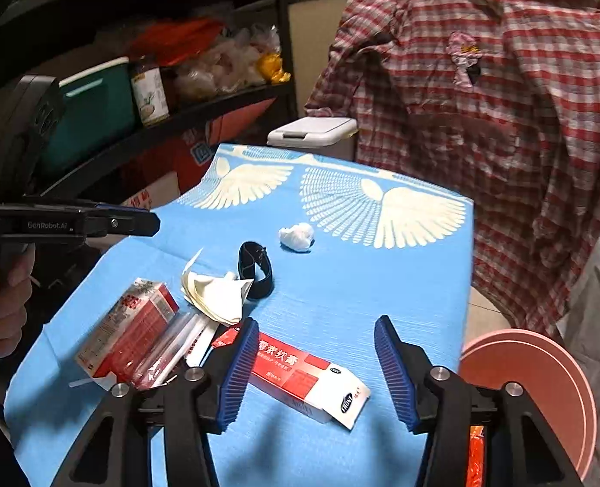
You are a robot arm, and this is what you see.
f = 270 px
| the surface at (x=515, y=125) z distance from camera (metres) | 0.358 |
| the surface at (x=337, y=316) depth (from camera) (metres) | 0.232 |
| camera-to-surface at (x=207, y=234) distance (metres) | 0.355 |
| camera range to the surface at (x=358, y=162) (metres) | 0.767 |
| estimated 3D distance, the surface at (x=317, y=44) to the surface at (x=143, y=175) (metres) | 0.617 |
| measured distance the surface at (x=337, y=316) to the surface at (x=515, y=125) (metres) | 0.513 |
